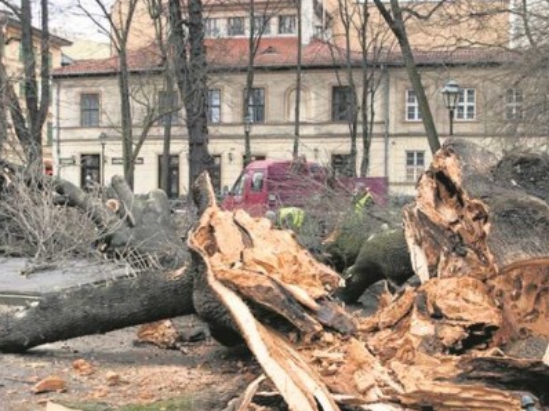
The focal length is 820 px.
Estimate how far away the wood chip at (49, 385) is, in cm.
566.4
